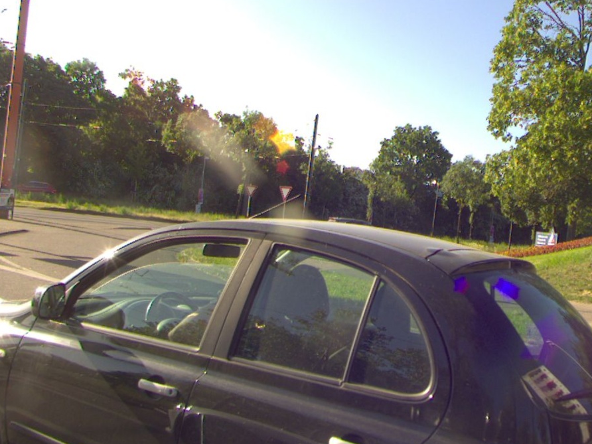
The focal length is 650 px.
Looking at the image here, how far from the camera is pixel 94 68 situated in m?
75.0

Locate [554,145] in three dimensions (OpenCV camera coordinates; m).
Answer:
(7.56, -2.15, 18.46)

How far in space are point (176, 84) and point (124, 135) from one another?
8990 mm

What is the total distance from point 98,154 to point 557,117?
6186 cm

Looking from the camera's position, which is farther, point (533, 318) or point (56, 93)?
point (56, 93)

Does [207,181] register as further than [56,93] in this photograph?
Yes

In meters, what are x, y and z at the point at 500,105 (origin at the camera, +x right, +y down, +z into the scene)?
(6.55, -3.60, 20.39)

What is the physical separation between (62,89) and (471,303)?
68378mm

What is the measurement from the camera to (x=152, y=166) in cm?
7464

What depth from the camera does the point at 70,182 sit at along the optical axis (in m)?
70.3

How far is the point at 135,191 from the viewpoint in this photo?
7369cm

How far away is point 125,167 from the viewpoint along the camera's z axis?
75.9 m

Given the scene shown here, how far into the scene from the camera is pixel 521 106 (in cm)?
1942

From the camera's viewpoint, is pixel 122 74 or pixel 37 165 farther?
pixel 122 74

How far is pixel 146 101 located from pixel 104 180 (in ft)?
32.6

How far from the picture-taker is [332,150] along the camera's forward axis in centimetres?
6154

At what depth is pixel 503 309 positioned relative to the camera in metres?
2.10

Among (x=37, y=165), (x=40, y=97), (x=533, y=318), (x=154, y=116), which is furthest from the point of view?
(x=154, y=116)

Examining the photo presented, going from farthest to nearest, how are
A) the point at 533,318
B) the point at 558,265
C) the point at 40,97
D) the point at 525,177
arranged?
the point at 40,97 > the point at 525,177 > the point at 558,265 > the point at 533,318

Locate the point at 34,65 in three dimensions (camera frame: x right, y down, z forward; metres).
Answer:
(-25.05, -14.61, 66.96)

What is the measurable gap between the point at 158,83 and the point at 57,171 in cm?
1643

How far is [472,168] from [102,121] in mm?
46319

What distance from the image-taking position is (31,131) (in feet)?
209
